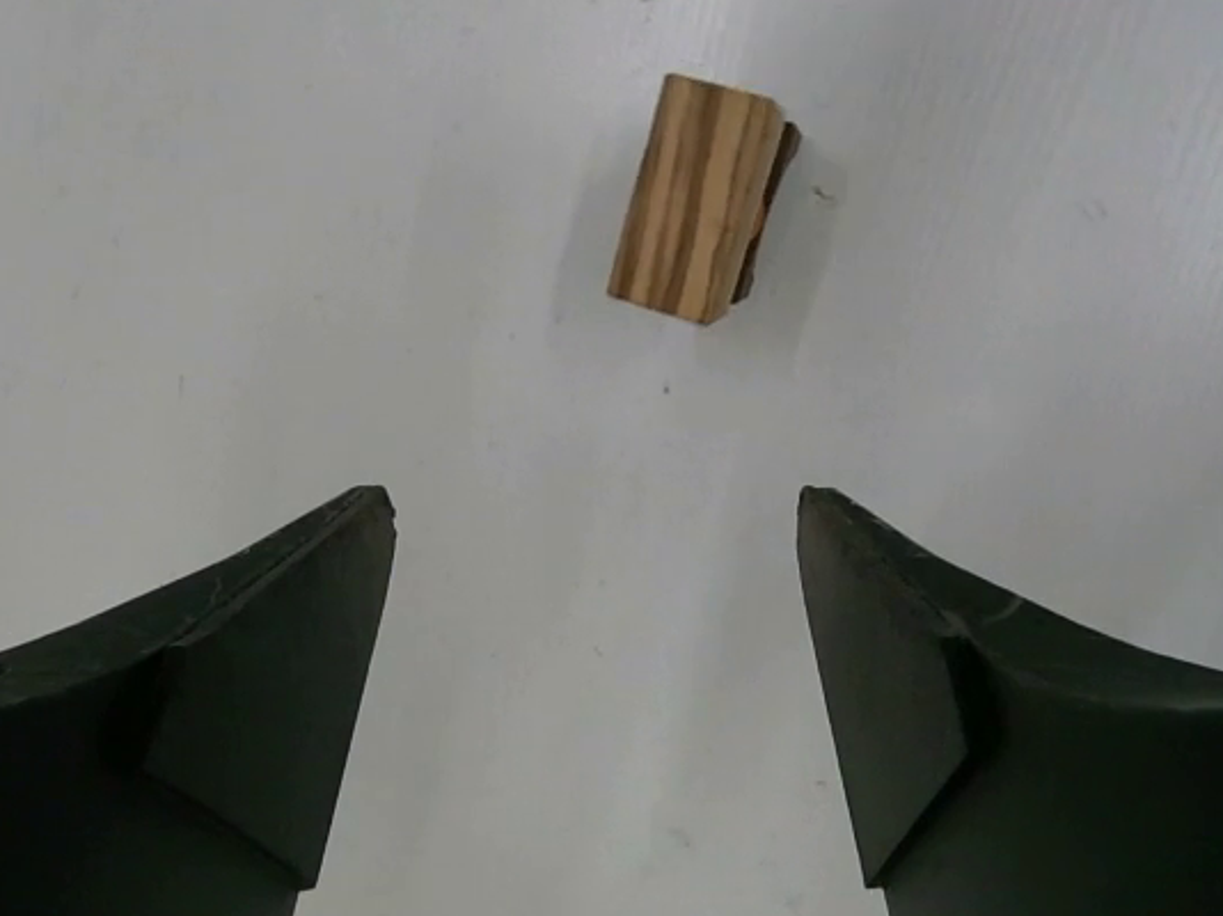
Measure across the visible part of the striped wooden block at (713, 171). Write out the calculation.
Real span ≈ 5.8 cm
Edges: (673, 315), (737, 91)
Span in pixels = √((737 - 673)² + (315 - 91)²) = 233 px
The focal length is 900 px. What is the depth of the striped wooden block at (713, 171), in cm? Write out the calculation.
Depth = focal length · real span / span in pixels = 900 · 5.8 / 233 = 22.4 cm
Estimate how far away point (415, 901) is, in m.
0.403
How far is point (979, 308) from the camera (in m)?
0.298
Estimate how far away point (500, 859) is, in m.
0.387
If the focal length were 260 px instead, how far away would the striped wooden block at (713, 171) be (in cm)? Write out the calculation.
Depth = focal length · real span / span in pixels = 260 · 5.8 / 233 = 6.5 cm
